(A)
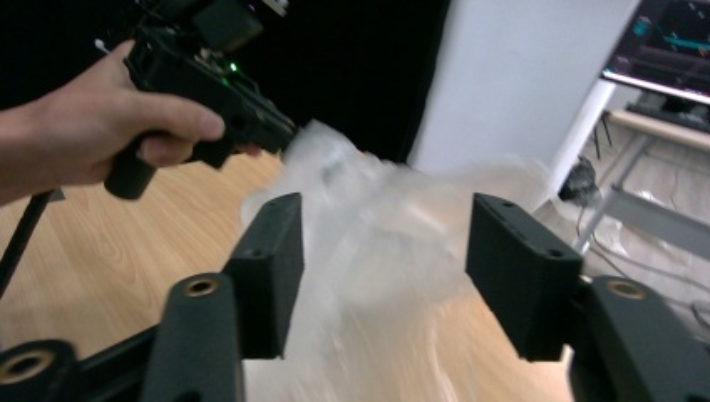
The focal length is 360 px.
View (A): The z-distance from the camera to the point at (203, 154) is 0.2 m.
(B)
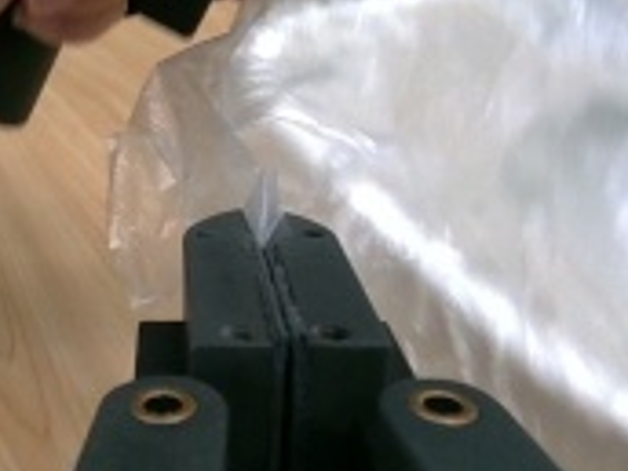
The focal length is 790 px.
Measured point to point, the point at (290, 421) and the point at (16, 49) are 0.2 m apart.
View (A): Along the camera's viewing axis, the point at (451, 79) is 1.9 m out.
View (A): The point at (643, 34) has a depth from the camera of 1.4 m.
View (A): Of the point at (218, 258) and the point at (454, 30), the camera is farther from the point at (454, 30).
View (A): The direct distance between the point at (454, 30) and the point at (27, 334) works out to 1.9 m.
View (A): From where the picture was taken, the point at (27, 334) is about 0.3 m away.
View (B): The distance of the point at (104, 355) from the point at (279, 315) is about 0.2 m.
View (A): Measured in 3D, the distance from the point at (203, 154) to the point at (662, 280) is 2.2 m.
